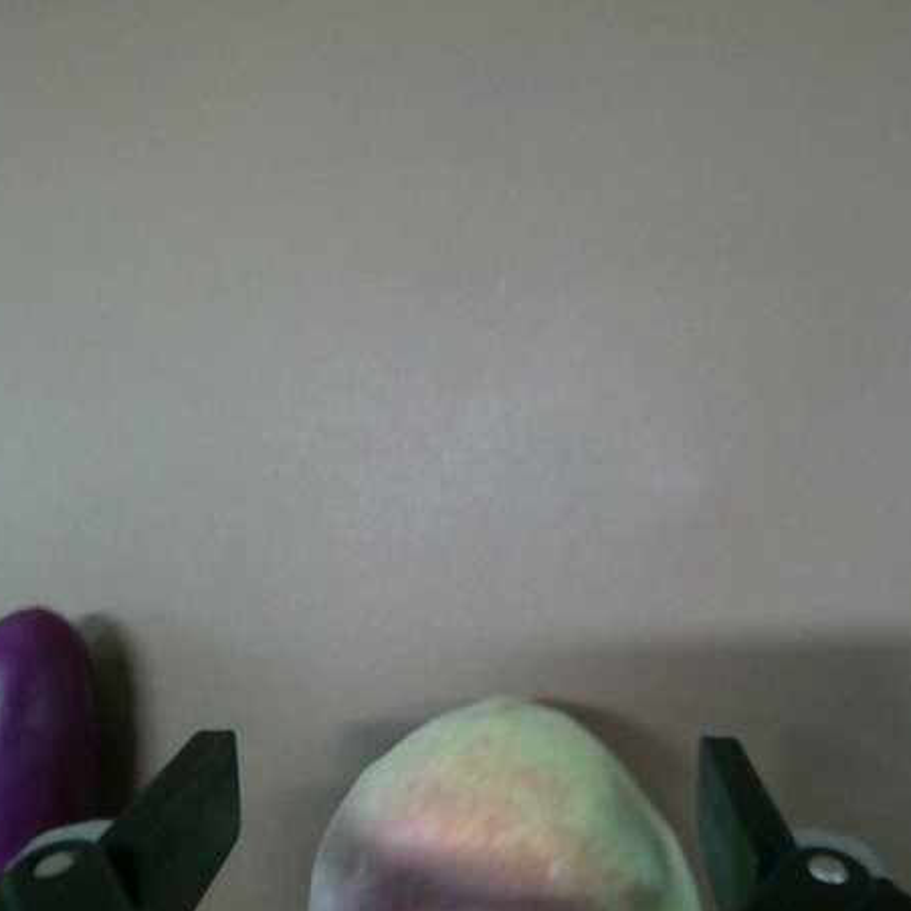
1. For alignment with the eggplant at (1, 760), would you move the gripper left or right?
Left
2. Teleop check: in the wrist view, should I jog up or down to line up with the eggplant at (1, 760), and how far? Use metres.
0.008 m down
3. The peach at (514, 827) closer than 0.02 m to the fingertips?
Nope
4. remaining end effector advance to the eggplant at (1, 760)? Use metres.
0.011 m
